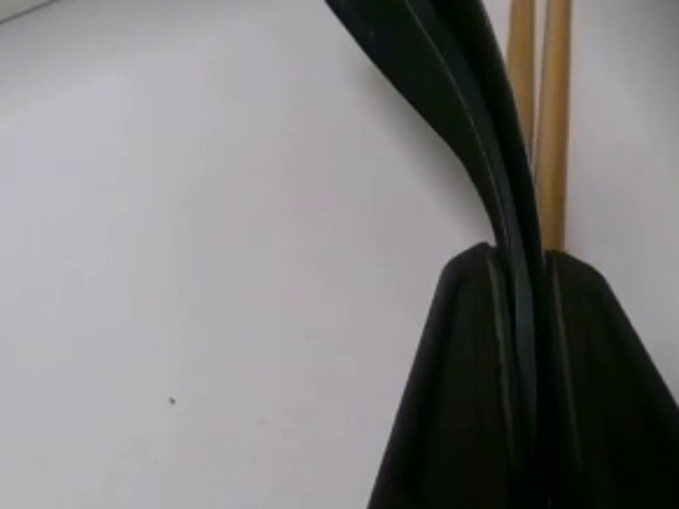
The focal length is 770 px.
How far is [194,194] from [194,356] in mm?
40

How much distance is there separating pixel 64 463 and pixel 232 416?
40 mm

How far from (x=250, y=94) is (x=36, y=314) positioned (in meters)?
0.074

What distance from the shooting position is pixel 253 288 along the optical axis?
18.6cm

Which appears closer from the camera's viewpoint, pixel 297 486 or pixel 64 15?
pixel 297 486

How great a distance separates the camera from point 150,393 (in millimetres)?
185

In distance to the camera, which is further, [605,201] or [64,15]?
[64,15]

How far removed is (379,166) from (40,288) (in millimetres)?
87

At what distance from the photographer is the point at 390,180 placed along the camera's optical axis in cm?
18.5

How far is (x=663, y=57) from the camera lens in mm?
174

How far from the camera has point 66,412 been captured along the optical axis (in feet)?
0.616

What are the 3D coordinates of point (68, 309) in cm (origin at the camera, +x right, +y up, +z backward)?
(-6.4, -1.4, -19.5)

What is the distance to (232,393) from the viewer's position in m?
0.181

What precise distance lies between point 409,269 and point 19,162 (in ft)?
0.336

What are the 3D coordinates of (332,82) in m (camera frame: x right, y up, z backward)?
(-0.001, 0.043, -0.196)

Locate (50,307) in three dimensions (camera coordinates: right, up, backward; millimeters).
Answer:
(-68, -13, -196)

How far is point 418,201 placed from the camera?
18.3 cm

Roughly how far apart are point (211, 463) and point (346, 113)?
0.292 feet

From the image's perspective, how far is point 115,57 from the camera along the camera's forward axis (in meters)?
0.210

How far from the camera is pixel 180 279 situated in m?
0.191
